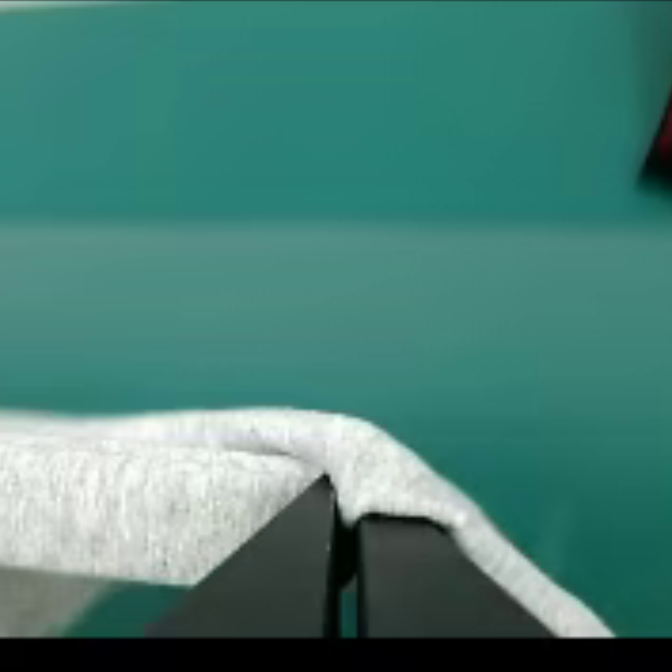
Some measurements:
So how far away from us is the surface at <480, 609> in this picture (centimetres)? 11
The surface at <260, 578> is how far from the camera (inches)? 5
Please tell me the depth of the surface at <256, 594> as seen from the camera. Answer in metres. 0.11
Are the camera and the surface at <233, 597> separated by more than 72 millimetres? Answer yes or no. Yes
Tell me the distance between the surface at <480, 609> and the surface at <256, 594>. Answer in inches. 1
